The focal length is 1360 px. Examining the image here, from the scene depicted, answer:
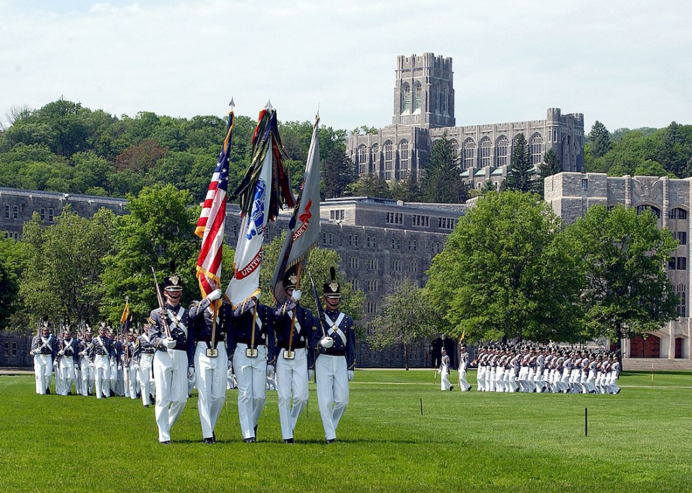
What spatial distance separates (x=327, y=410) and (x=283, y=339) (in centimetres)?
140

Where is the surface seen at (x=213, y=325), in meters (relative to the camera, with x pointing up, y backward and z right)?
(-1.27, -21.81, -2.13)

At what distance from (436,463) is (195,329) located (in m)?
5.07

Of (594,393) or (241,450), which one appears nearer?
(241,450)

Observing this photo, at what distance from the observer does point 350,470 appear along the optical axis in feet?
59.3

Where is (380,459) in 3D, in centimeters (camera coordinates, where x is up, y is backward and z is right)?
(-305, -1939, 49)

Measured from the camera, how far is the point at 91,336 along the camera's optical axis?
148 ft

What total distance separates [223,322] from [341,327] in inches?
78.0

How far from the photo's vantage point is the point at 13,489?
1552 centimetres

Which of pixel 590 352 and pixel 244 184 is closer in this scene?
pixel 244 184

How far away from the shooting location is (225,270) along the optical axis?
259 ft

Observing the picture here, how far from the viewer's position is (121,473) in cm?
1714

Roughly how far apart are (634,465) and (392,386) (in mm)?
38853

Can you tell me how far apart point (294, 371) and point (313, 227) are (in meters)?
3.30

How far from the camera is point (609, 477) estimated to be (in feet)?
59.2

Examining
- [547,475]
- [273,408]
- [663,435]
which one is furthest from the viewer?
[273,408]

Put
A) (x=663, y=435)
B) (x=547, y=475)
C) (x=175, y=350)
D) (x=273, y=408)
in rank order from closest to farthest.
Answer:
1. (x=547, y=475)
2. (x=175, y=350)
3. (x=663, y=435)
4. (x=273, y=408)

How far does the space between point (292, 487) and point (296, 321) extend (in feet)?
20.3

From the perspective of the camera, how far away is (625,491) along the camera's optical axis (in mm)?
16734

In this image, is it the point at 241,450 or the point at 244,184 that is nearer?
the point at 241,450

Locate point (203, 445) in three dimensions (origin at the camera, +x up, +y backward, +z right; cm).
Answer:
(-308, -2097, -220)

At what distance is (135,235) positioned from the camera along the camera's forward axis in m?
73.2

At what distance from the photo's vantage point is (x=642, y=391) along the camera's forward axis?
57375 mm
